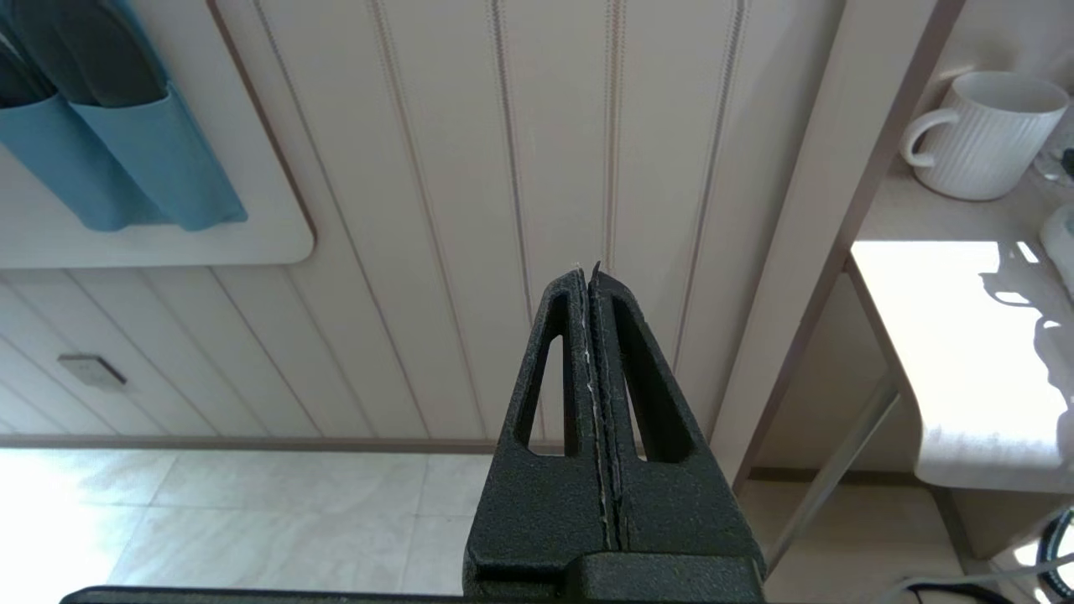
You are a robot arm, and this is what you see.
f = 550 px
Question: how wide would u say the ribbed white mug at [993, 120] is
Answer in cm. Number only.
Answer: 8.9

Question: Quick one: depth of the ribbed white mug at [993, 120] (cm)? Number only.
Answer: 45.7

